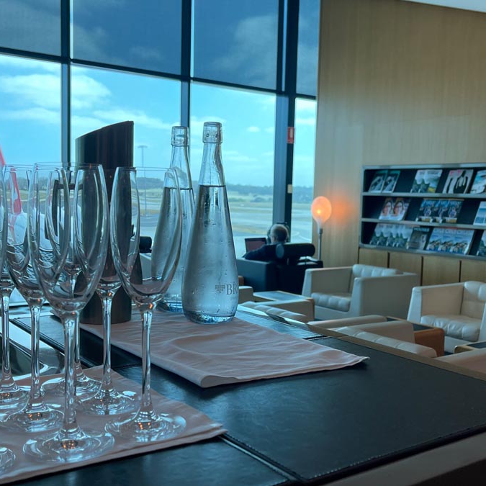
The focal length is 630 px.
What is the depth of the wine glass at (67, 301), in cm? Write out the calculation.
Edge pixels: (62, 166), (60, 462)
Actual size ≈ 30.2 cm
Apparent size = √((62 - 60)² + (462 - 166)²) = 296 px
Distance = focal length × actual size / apparent size = 630 × 30.2 / 296 = 64.3 cm
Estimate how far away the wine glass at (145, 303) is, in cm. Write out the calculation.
Edge pixels: (135, 169), (132, 439)
Actual size ≈ 30.3 cm
Apparent size = √((135 - 132)² + (439 - 169)²) = 270 px
Distance = focal length × actual size / apparent size = 630 × 30.3 / 270 = 70.7 cm
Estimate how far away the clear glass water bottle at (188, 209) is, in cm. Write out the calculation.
Edge pixels: (185, 126), (174, 312)
Actual size ≈ 31.6 cm
Apparent size = √((185 - 174)² + (312 - 126)²) = 186 px
Distance = focal length × actual size / apparent size = 630 × 31.6 / 186 = 107.0 cm
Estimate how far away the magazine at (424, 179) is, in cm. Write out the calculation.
Edge pixels: (410, 191), (442, 169)
Actual size ≈ 43.7 cm
Apparent size = √((442 - 410)² + (191 - 169)²) = 39 px
Distance = focal length × actual size / apparent size = 630 × 43.7 / 39 = 705.9 cm
